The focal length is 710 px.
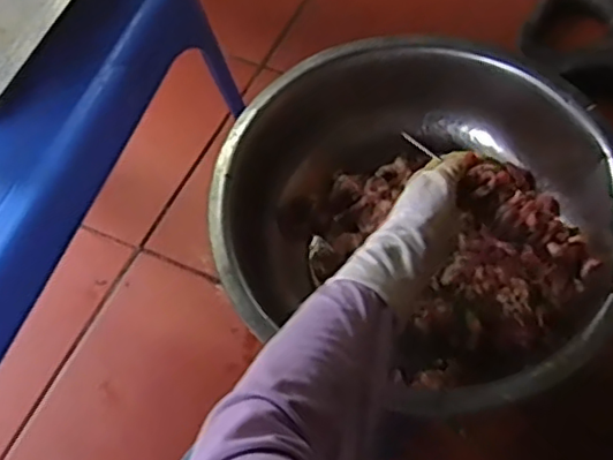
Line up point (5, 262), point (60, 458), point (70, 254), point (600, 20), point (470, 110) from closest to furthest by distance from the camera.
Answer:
point (5, 262), point (470, 110), point (60, 458), point (70, 254), point (600, 20)

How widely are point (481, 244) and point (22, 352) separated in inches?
25.70

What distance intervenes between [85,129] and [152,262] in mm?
498

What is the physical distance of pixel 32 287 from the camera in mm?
576

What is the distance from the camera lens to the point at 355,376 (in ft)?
1.544

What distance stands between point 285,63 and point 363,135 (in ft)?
1.537

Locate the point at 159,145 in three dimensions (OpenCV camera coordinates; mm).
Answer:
(-227, -131, 1117)

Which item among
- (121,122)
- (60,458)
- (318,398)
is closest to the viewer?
(318,398)

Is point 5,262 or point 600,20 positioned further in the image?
point 600,20

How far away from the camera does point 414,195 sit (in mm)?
595

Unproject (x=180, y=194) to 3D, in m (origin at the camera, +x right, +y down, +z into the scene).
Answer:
(-0.198, -0.056, 1.130)

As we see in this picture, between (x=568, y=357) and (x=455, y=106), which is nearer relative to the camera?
(x=568, y=357)

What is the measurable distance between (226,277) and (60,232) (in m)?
0.147

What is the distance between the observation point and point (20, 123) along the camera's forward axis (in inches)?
23.18

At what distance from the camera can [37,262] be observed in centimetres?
57.7

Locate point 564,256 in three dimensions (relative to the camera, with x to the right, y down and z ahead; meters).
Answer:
(0.229, 0.024, 0.613)

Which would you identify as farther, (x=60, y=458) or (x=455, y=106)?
(x=60, y=458)

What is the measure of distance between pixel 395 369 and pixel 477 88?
13.23 inches

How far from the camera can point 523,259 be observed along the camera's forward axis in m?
0.724

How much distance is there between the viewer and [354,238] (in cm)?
77.7

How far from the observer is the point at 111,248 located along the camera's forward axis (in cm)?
110.9

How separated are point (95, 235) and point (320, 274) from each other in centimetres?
46.8

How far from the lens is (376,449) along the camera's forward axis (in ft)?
3.077
